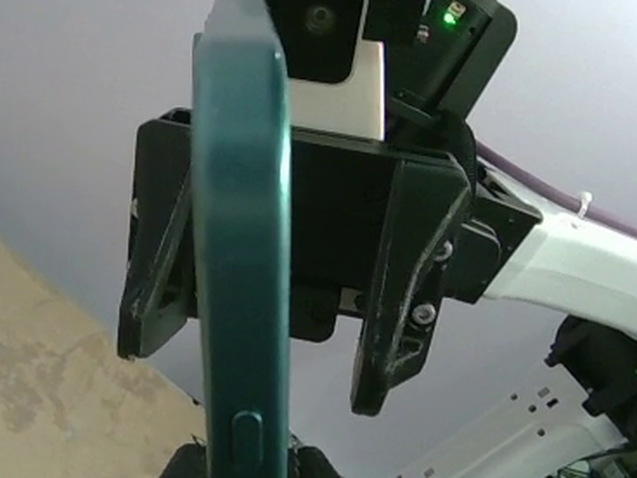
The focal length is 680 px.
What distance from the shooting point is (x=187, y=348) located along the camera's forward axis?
31.40 inches

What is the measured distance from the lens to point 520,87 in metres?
0.755

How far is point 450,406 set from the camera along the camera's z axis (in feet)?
2.889

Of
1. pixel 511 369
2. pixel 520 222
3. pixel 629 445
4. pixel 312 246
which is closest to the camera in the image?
pixel 312 246

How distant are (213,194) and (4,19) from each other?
30.38 inches

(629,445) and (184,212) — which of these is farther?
(629,445)

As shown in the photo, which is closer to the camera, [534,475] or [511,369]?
[534,475]

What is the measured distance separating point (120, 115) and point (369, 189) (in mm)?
594

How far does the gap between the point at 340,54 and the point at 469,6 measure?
0.299ft

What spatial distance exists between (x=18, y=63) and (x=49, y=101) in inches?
2.08

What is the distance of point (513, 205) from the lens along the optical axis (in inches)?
13.22

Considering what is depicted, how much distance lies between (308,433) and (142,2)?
0.569m

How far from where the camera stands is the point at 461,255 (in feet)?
1.037

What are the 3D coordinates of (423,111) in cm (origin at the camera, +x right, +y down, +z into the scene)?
(4.3, -5.3, 28.7)

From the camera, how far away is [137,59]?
726 mm

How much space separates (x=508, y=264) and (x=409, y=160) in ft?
0.557

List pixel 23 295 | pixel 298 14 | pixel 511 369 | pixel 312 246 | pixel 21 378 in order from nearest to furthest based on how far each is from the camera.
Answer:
pixel 298 14
pixel 312 246
pixel 21 378
pixel 23 295
pixel 511 369

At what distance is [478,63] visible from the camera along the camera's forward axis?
0.290m

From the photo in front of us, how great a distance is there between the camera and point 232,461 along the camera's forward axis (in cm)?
6.3

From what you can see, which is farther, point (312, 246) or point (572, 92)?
point (572, 92)

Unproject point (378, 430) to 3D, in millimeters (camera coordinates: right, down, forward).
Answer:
(76, 248, 890)

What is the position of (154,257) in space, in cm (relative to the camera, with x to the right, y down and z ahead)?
(-4.0, 0.4, 16.3)

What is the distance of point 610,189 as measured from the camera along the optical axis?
0.794 metres
